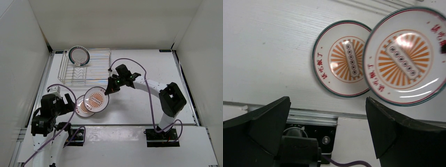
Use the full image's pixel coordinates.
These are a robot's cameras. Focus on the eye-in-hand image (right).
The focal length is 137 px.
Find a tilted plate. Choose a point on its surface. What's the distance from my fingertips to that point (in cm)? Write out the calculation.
Where the fingertips would meet: at (326, 100), depth: about 14.9 cm
Tilted plate: at (406, 57), depth: about 25.5 cm
Ahead = object depth - fingertip depth = 25.5 - 14.9 = 10.6 cm
Right of the fingertips: about 14.5 cm
Down from the fingertips: about -6.8 cm
Straight-line distance = sqrt(ahead^2 + right^2 + down^2) = sqrt(10.6^2 + 14.5^2 + (-6.8)^2) = 19.2 cm
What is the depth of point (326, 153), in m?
0.341
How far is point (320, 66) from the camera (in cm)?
31.0
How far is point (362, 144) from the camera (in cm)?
36.2
